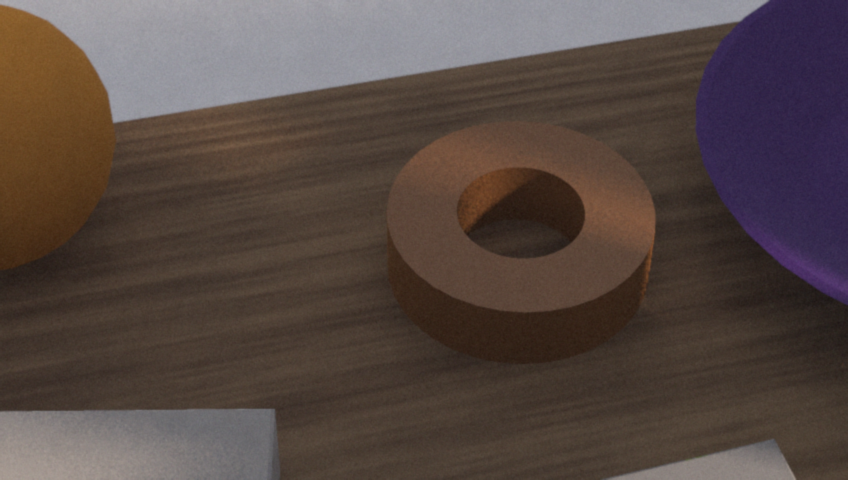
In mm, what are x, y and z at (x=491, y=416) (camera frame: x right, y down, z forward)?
(16, 42, 431)

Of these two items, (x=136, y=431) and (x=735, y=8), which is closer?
(x=136, y=431)

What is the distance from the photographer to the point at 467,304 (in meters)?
0.431

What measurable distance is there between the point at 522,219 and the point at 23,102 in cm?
13.3

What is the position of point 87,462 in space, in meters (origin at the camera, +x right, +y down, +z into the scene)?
(-0.072, 0.048, 0.391)

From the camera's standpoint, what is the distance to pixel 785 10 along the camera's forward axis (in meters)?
0.505

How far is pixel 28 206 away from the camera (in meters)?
0.428

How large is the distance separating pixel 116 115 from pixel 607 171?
1.169 m

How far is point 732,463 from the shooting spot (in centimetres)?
32.8

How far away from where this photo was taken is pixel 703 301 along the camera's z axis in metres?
0.457

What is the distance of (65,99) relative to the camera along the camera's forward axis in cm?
43.2

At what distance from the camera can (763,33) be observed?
1.638 ft

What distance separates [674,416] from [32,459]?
0.490 feet

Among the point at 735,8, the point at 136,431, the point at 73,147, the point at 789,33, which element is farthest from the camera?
the point at 735,8

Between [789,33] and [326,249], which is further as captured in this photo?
[789,33]

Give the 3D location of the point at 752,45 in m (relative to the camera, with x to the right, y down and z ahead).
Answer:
(0.090, -0.053, 0.496)

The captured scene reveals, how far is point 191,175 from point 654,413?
0.467 ft

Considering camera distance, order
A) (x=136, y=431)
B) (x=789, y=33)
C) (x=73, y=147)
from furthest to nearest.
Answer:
(x=789, y=33) → (x=73, y=147) → (x=136, y=431)

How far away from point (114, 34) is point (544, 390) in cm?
128.2

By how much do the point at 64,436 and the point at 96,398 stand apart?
0.038 meters

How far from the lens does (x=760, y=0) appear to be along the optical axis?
1.699 meters

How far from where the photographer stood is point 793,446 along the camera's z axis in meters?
0.425
